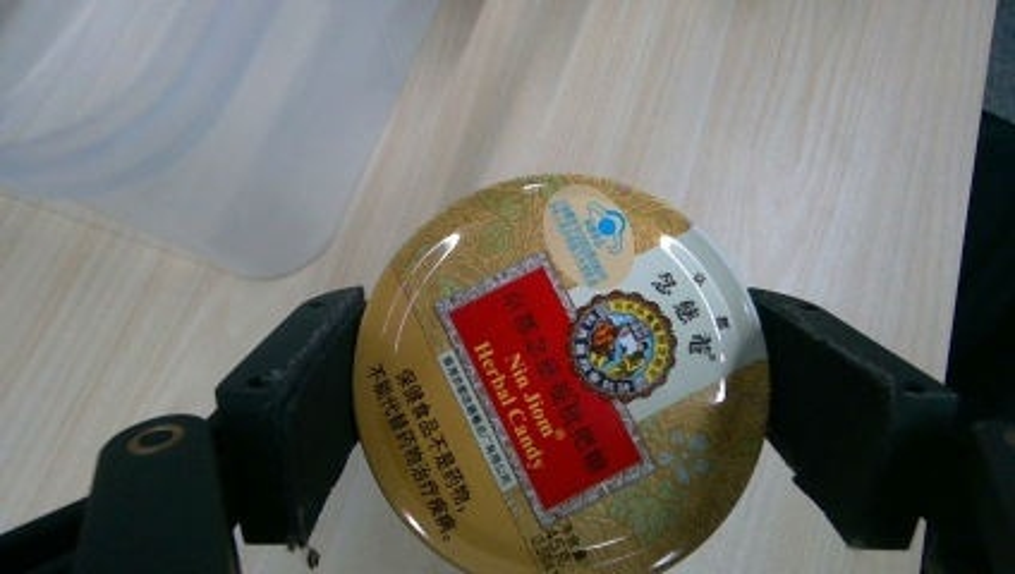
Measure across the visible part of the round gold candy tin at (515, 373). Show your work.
True size: about 6.7 cm
Endpoints: (355, 373), (767, 373)
Apparent size = 767 - 355 = 412 px
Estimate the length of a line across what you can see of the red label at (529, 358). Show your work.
True size: about 3.3 cm
Endpoints: (496, 291), (592, 483)
Apparent size = sqrt((592 - 496)^2 + (483 - 291)^2) = 215 px
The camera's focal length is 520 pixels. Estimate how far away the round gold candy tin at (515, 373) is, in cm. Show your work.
Depth = focal length * true size / apparent size = 520 * 6.7 / 412 = 8.5 cm
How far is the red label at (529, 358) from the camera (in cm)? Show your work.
Depth = focal length * true size / apparent size = 520 * 3.3 / 215 = 8.0 cm
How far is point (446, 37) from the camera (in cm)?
22.2
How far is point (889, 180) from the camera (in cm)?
20.4
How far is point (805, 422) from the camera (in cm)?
8.2
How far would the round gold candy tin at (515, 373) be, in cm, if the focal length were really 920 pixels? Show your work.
Depth = focal length * true size / apparent size = 920 * 6.7 / 412 = 15.0 cm
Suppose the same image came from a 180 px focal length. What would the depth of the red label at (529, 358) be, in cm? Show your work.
Depth = focal length * true size / apparent size = 180 * 3.3 / 215 = 2.8 cm
